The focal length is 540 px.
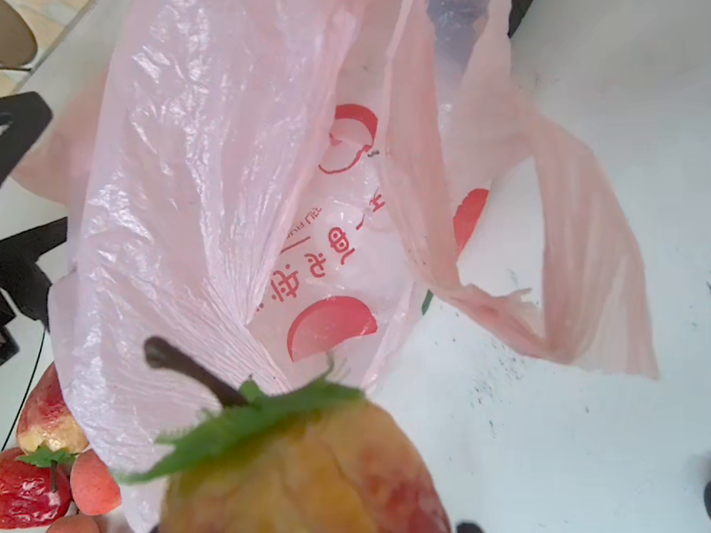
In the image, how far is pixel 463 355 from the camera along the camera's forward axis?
0.921 ft

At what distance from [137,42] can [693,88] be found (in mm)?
239

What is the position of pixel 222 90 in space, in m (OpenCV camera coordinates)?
(-0.054, -0.066, 0.209)

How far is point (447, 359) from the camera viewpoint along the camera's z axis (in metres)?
0.284

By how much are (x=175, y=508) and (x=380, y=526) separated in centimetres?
3.2

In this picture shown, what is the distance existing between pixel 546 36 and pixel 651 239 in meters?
0.106

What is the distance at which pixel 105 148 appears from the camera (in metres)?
0.221

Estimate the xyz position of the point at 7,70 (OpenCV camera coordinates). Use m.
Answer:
(-0.364, -0.192, 0.525)

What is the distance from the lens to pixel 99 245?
22.3cm

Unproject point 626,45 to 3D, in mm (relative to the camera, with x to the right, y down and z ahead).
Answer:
(125, -97, 258)

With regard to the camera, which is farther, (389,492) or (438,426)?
(438,426)

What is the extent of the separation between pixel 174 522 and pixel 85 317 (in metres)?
0.183

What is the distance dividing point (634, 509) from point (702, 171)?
138 millimetres

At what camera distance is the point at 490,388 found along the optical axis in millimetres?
273

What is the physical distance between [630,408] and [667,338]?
32 mm

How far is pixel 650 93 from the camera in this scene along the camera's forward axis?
0.252 meters

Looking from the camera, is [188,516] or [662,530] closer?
[188,516]

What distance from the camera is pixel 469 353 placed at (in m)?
0.280

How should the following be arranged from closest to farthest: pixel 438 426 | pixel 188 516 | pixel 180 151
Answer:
pixel 188 516 < pixel 180 151 < pixel 438 426

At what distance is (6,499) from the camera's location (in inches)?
14.89

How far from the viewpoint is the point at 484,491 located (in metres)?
0.270

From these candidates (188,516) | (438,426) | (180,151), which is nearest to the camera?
(188,516)
